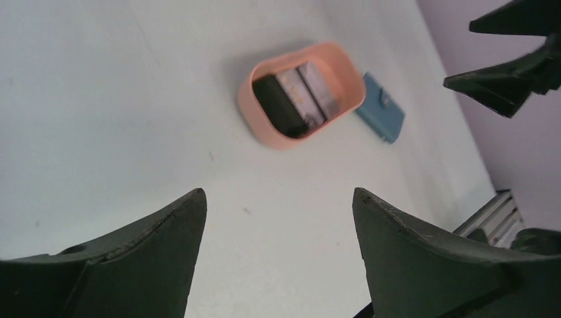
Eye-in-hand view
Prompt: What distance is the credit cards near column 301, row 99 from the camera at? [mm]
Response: approximately 386 mm

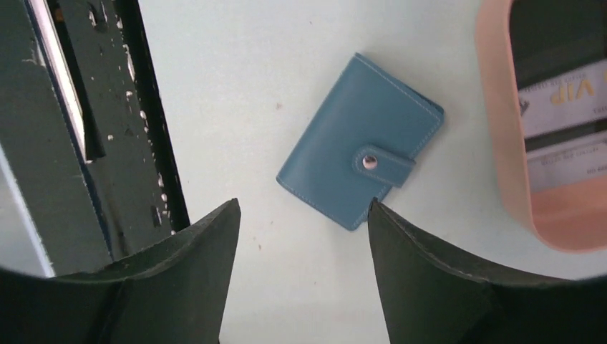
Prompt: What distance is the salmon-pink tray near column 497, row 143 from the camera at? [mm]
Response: approximately 215 mm

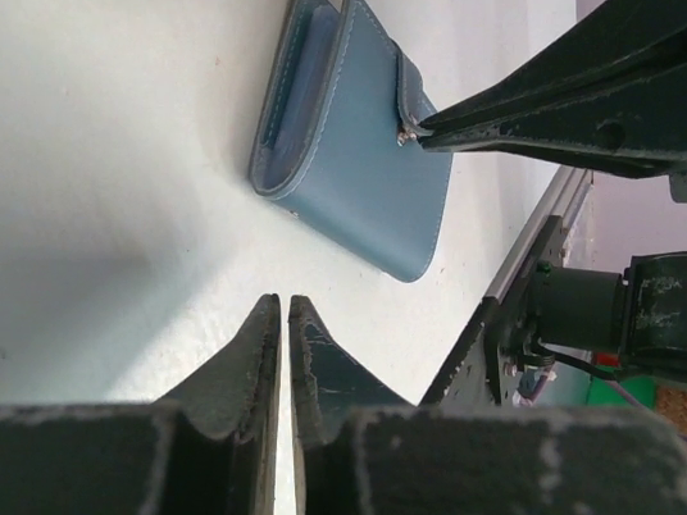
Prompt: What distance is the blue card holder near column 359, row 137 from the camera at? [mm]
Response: approximately 186 mm

